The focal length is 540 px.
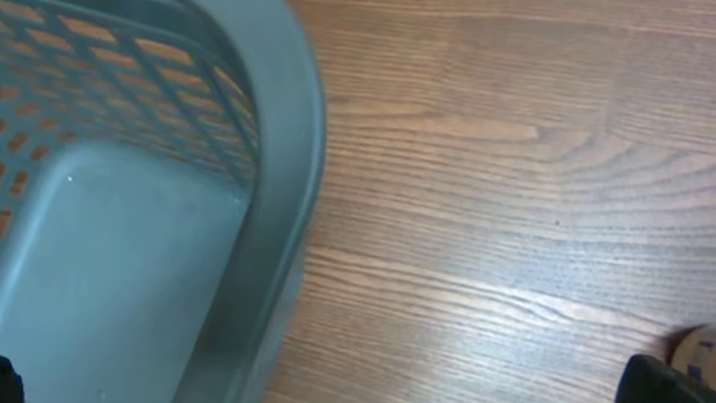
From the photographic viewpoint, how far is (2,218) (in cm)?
39.3

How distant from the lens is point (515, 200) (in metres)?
0.41

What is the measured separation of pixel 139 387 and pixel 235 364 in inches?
12.39

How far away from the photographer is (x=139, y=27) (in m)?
0.18

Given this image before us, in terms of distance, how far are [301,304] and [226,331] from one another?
0.28m

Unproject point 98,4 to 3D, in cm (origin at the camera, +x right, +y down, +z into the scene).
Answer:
(-9.2, -7.0, 18.1)

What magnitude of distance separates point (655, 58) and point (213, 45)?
378mm

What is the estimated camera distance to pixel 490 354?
1.287ft

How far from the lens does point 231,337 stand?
0.429 feet

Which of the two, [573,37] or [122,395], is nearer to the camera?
[122,395]

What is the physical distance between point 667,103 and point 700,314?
0.15 metres

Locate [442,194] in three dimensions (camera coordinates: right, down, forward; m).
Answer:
(0.063, -0.006, 0.416)

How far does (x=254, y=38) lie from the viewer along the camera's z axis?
0.484 ft

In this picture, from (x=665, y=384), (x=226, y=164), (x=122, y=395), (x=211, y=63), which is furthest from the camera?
(x=122, y=395)

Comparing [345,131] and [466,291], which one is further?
[345,131]

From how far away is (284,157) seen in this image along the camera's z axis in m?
0.14

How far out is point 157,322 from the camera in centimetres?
40.3

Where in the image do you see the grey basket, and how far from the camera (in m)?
(271, 114), 0.142 m
